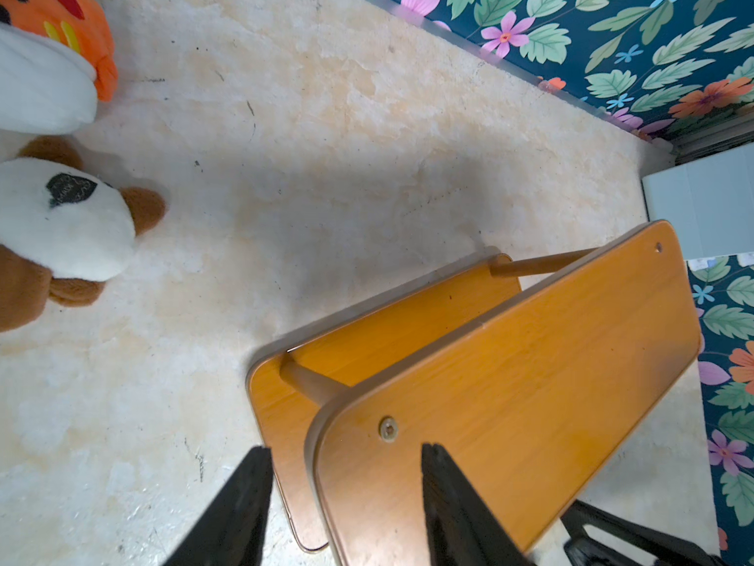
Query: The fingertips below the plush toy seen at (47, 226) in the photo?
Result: Yes.
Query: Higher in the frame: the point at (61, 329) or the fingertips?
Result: In the frame, the point at (61, 329) appears higher than the fingertips.
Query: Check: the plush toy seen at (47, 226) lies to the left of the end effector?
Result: Yes
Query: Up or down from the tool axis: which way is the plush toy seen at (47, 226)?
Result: It's up in the gripper's frame.
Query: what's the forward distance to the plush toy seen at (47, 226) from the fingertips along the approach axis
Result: Still 10.1 centimetres.
